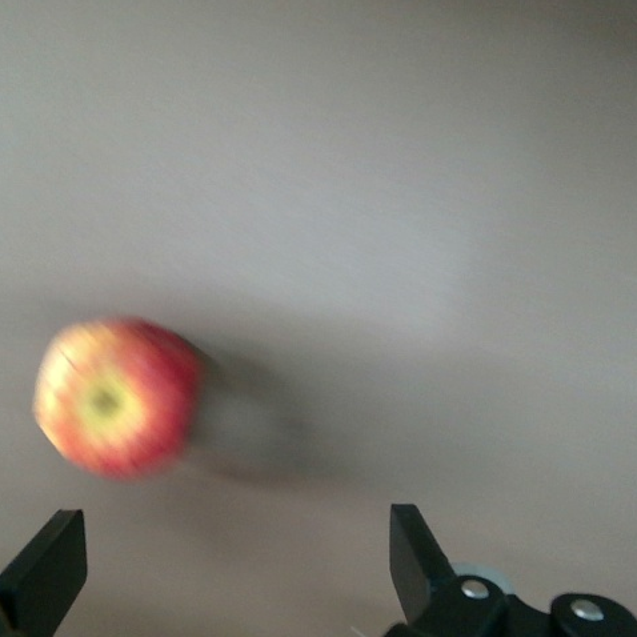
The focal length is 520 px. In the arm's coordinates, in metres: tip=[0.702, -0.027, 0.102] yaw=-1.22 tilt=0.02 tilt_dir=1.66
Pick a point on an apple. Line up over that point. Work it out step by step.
Apple: pixel (119, 380)
Spot straight below the gripper: (257, 423)
Error right in the image ≈ -0.054 m
Error up in the image ≈ 0.036 m
Image right, in the arm's axes = (cos(yaw), sin(yaw)) = (cos(-1.22), sin(-1.22)) = (0.344, -0.939)
Image up, in the arm's axes = (-sin(yaw), cos(yaw)) = (0.939, 0.344)
Move = error right · image right + error up · image up = -0.054 · (0.344, -0.939) + 0.036 · (0.939, 0.344) = (0.015, 0.063) m
Target = tip + move = (0.702, -0.027) + (0.015, 0.063) = (0.717, 0.036) m
Length of the move = √(0.015² + 0.063²) = 0.065 m
Lined up before the move (within 0.02 m)? 0.065 ≥ 0.02, so no
